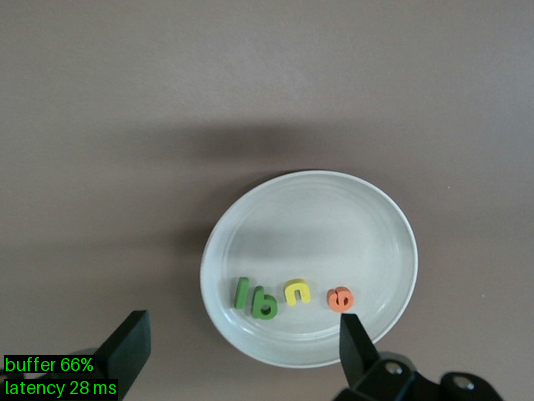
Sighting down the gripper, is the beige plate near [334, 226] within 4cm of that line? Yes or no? no
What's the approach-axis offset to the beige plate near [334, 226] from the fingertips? 14.2cm
